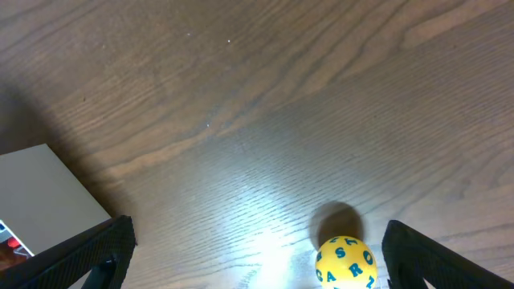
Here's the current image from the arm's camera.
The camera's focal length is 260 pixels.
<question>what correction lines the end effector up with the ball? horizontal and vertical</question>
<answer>9.4 cm to the right, 15.7 cm down</answer>
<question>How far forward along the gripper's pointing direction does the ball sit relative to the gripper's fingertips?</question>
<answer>11.7 cm</answer>
